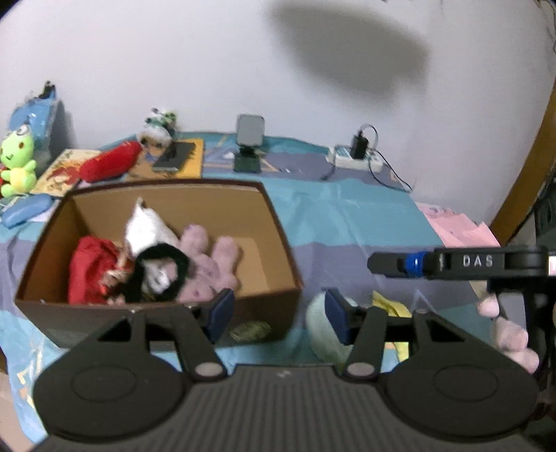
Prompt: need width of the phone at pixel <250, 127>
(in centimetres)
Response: about 6.9 cm

